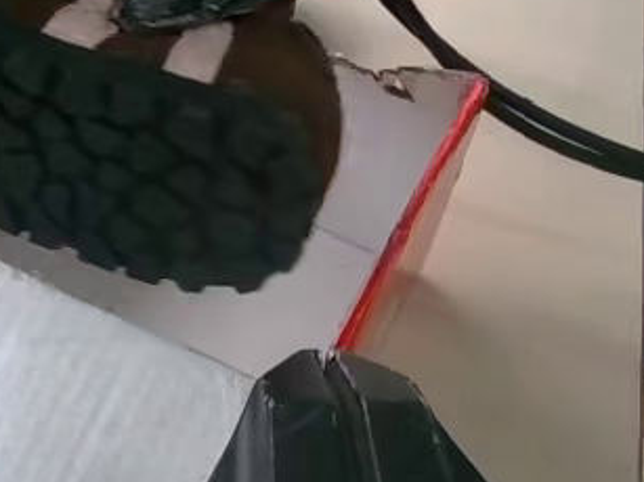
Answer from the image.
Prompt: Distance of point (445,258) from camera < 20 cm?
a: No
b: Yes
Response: a

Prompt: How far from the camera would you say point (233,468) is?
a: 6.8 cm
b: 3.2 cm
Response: a

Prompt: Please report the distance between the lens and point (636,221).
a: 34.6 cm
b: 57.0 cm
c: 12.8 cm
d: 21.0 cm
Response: a

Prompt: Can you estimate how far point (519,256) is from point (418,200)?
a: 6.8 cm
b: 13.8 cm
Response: b

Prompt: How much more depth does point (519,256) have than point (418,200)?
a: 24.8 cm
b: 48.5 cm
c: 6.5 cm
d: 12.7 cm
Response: d

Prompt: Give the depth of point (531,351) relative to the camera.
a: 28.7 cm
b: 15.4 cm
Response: a

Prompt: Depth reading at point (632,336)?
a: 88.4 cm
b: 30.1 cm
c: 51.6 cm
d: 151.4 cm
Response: b

